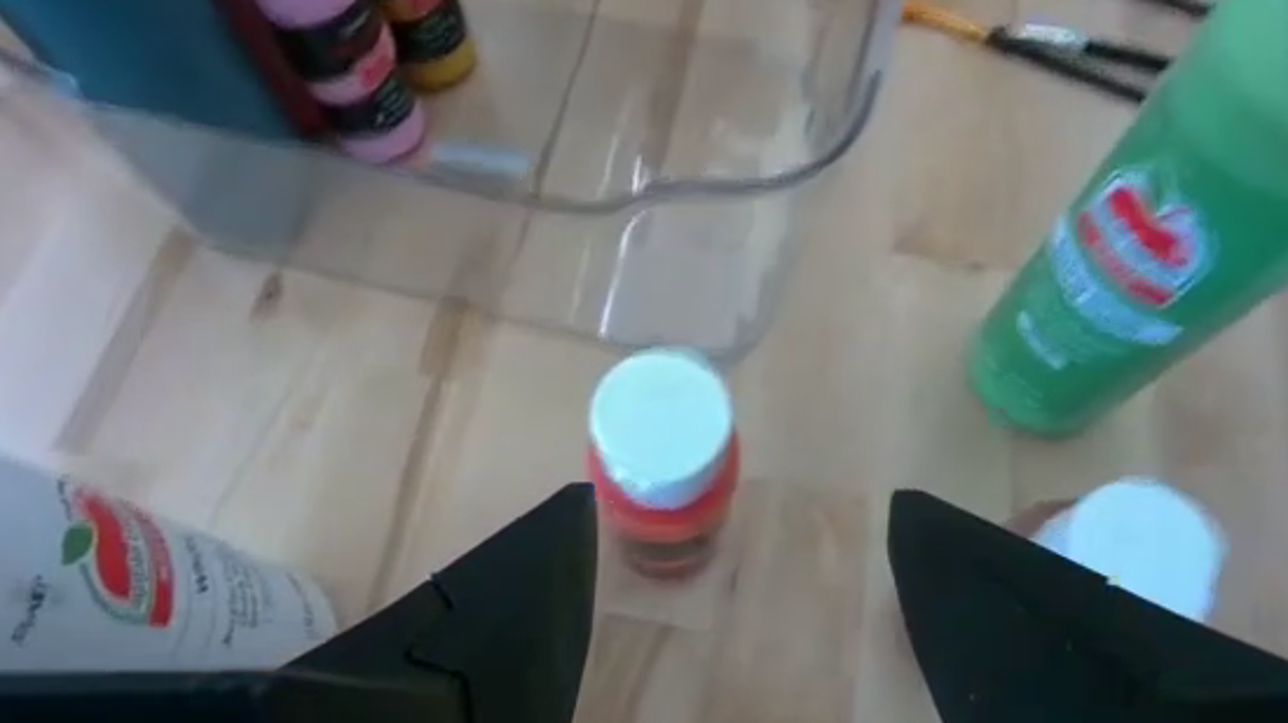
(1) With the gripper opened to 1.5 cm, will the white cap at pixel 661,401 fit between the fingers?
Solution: no
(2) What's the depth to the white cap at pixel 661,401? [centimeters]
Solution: Roughly 14.3 cm from the viewpoint.
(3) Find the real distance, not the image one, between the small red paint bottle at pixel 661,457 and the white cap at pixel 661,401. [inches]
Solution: Estimated: 0.4 in.
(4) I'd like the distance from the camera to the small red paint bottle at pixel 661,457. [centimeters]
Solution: The small red paint bottle at pixel 661,457 sits about 14.0 cm away.
